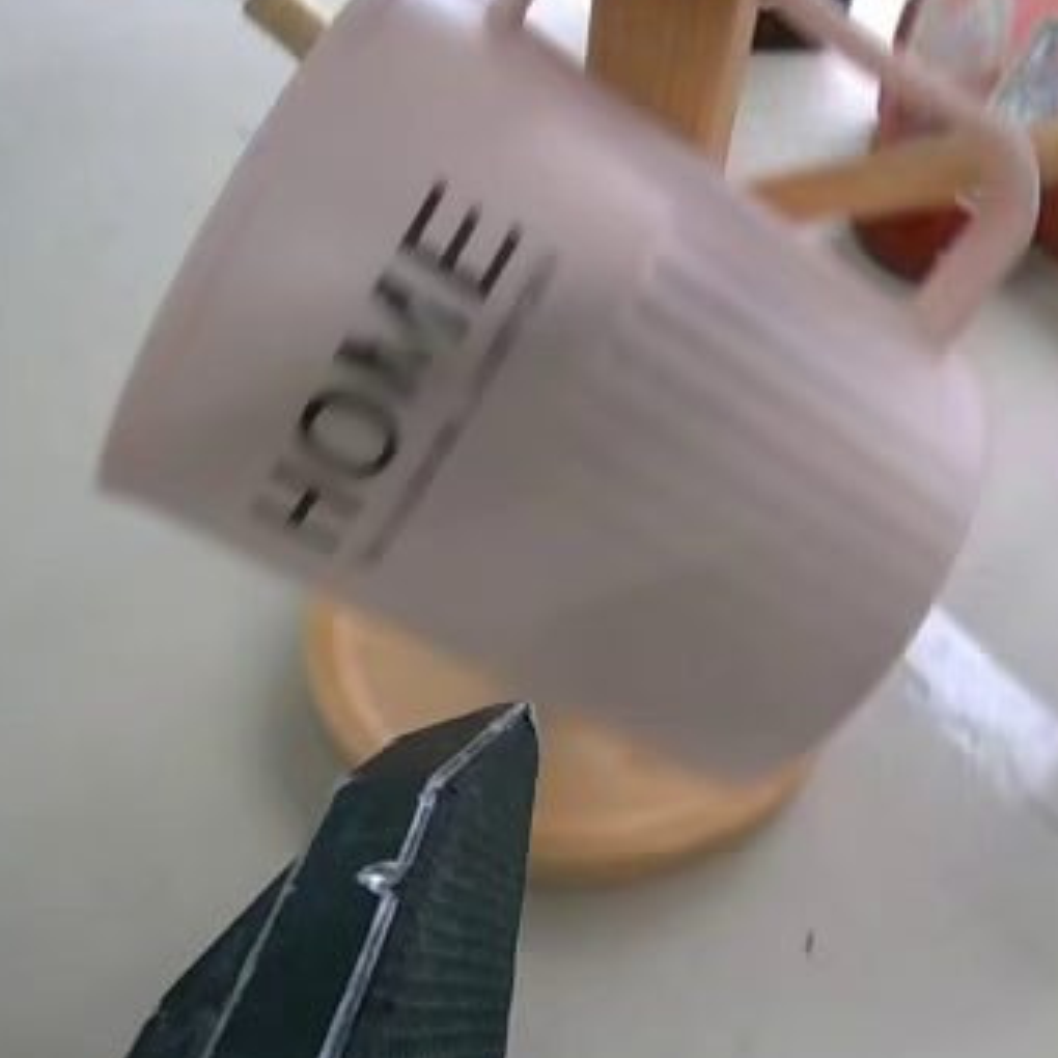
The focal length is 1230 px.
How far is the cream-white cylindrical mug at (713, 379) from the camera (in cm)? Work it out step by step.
Physical size: about 10.6 cm
Opposite edges: (247, 146), (973, 510)
Size in pixels = sqrt((973 - 247)^2 + (510 - 146)^2) = 812 px
Distance = focal length * physical size / size in pixels = 1230 * 10.6 / 812 = 16.1 cm
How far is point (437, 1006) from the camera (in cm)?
7.2
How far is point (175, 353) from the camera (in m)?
0.139
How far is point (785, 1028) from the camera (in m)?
0.244
